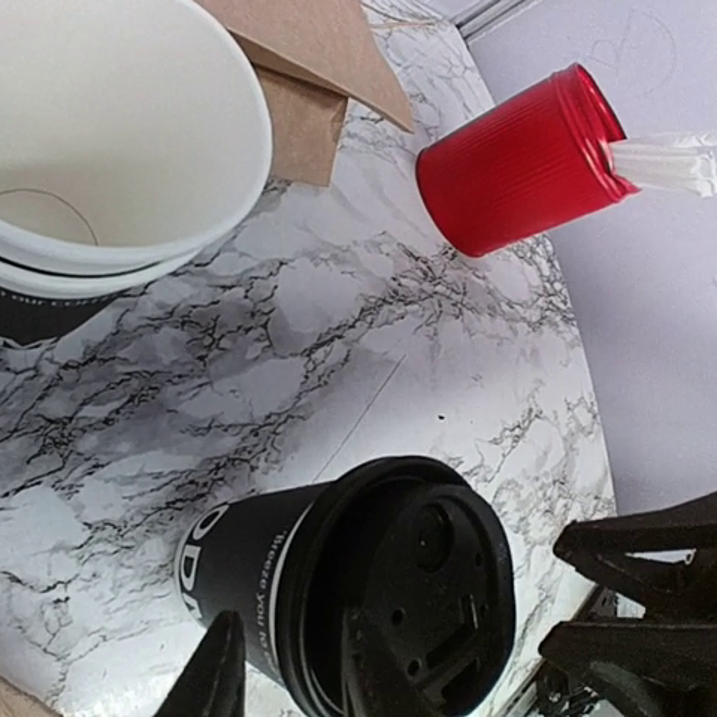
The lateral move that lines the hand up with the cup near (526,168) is 164 mm right.
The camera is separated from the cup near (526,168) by 306 mm.
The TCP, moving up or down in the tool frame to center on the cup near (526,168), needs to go 86 mm up.
